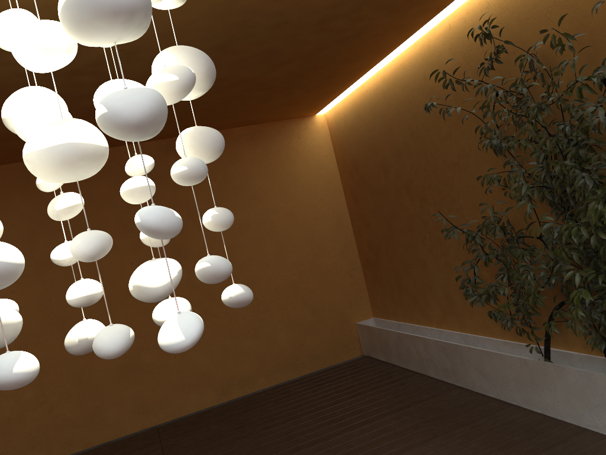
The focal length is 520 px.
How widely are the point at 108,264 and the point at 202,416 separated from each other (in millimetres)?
1873

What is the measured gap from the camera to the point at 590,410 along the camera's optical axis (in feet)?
10.7

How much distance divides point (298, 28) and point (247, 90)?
126 cm

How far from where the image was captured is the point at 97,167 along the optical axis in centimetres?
101

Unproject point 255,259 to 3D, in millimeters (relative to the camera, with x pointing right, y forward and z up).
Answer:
(-545, 6082, -367)

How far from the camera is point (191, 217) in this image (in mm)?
5880

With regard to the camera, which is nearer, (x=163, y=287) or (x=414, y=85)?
(x=163, y=287)

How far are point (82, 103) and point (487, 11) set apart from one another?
10.1 ft

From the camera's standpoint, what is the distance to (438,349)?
4.77m

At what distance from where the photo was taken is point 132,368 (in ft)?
18.2

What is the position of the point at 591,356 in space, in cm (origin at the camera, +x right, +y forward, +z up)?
(190, 346, -85)

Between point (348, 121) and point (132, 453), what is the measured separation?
407 cm

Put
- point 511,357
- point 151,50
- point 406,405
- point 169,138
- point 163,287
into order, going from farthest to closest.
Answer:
point 169,138
point 406,405
point 511,357
point 151,50
point 163,287

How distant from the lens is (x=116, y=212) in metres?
5.63

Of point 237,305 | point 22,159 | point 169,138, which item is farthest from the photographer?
point 169,138

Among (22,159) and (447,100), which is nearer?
(447,100)

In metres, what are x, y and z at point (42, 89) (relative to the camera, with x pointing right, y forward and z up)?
(-0.64, 1.28, 0.34)

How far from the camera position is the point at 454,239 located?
461 centimetres

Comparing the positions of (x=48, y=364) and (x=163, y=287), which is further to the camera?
(x=48, y=364)

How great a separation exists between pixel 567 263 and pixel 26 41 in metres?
2.87

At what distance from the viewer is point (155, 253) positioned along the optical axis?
572 cm

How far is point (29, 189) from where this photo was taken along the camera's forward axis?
537 centimetres

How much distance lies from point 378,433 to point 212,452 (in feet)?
4.71
